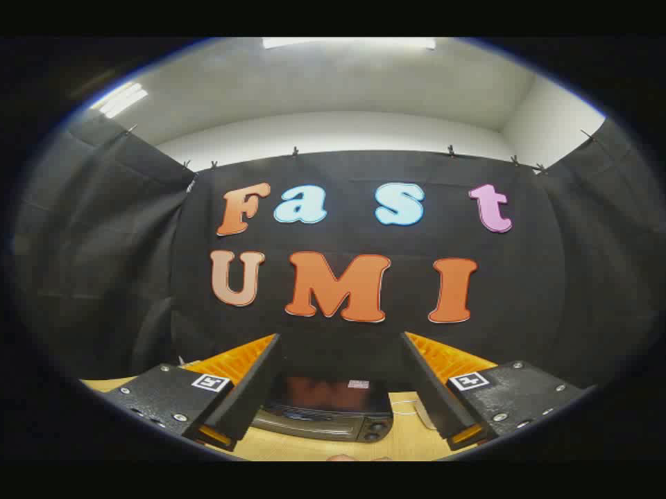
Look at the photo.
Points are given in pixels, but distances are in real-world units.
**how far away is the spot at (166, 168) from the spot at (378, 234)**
107.8 centimetres

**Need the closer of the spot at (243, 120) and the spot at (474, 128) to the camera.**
the spot at (474, 128)

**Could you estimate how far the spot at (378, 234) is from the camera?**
74.6 centimetres

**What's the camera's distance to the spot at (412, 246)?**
71.4 centimetres

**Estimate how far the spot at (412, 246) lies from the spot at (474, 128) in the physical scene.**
148.7 centimetres

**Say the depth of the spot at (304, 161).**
87.5 centimetres

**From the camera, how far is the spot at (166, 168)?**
83.6 centimetres

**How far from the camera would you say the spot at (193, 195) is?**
99.1 centimetres

